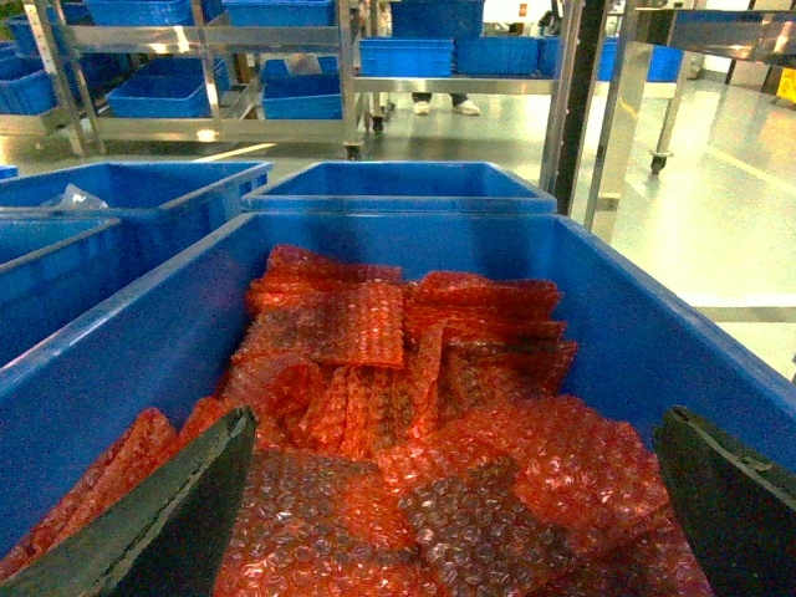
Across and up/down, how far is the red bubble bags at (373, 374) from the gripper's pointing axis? 0.037m to the left, then 0.167m down.
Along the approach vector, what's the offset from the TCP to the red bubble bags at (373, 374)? 0.231m.
